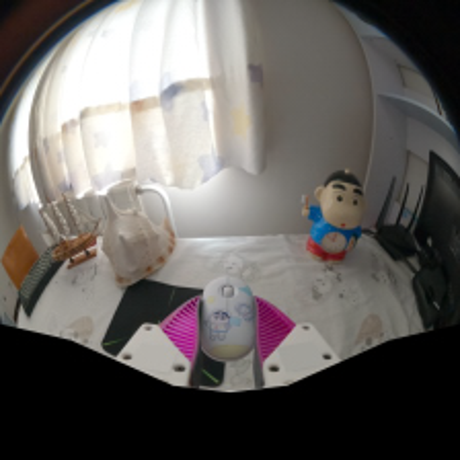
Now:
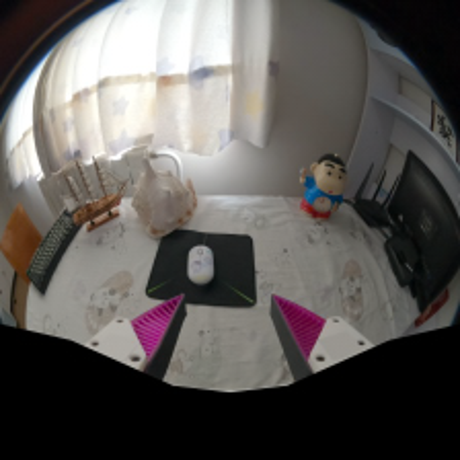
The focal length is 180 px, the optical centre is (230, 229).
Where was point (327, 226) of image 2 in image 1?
[341, 271]
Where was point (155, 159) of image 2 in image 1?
[140, 194]
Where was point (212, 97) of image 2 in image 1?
[185, 118]
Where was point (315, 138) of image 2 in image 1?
[323, 157]
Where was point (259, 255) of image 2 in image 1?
hidden
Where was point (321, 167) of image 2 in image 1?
[328, 191]
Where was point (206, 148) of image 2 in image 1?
[185, 180]
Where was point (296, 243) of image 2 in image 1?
[295, 301]
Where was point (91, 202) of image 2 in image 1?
[66, 239]
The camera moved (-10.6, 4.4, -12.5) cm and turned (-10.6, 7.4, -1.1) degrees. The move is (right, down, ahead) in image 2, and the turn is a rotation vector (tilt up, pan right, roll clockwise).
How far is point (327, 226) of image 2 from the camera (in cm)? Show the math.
Match in image 1: (341, 271)
Lens distortion: too large to triangulate
Depth ≈ 55.3 cm
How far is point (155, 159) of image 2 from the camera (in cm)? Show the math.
Match in image 1: (140, 194)
Lens distortion: too large to triangulate
Depth ≈ 68.8 cm
